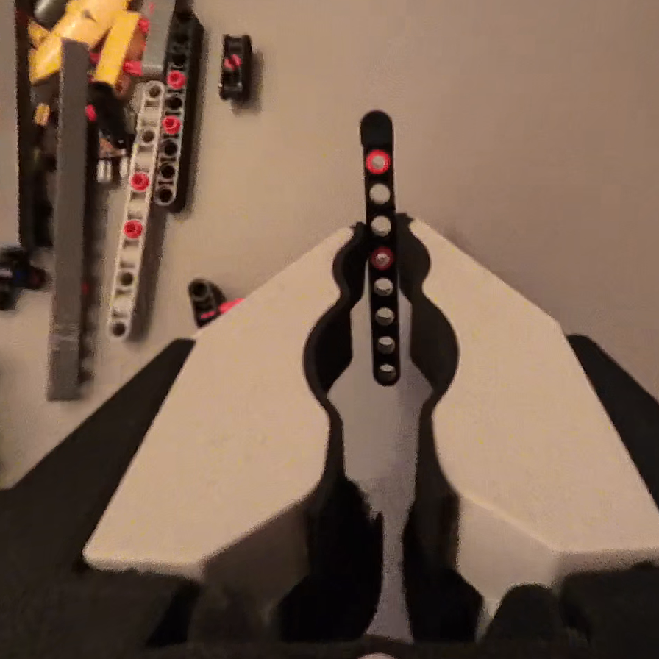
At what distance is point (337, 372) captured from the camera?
0.109 metres

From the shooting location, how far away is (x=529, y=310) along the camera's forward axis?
99 millimetres

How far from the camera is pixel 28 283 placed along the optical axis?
0.200 metres

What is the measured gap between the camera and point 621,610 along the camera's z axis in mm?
59

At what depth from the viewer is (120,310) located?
7.61 inches

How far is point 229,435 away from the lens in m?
0.081

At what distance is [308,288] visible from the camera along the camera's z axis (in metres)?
0.107

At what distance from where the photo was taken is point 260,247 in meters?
0.195

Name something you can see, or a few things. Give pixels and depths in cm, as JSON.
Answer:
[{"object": "black perforated beam", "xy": [382, 255], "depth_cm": 14.3}]
